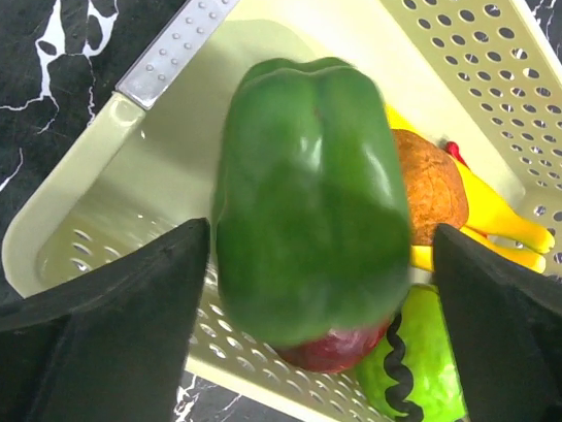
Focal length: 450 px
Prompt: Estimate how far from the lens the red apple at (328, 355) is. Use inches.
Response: Approx. 8.2 inches

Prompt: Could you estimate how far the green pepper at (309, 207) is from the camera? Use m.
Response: Approx. 0.130 meters

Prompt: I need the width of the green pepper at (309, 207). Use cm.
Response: Approx. 6.0 centimeters

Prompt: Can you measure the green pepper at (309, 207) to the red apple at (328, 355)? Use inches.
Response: Approx. 4.2 inches

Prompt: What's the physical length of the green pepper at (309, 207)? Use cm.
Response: Approx. 8.8 centimeters

